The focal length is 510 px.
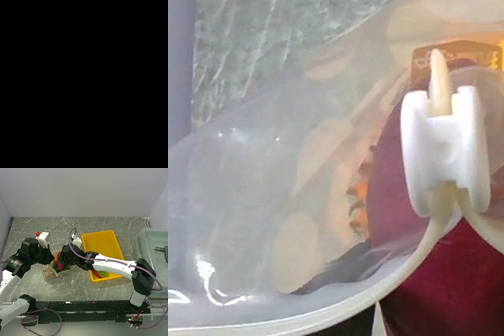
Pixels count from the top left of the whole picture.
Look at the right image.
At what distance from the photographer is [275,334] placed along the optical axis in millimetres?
85

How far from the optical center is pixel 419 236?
12.2 cm

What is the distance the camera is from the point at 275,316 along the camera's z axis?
95mm

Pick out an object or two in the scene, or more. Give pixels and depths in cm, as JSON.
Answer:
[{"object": "white slider", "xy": [445, 148], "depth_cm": 9.8}]

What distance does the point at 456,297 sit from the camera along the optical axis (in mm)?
120

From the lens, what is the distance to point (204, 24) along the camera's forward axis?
1.792 ft

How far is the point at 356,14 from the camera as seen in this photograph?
0.388m

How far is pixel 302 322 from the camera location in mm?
91

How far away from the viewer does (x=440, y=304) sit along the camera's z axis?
122mm
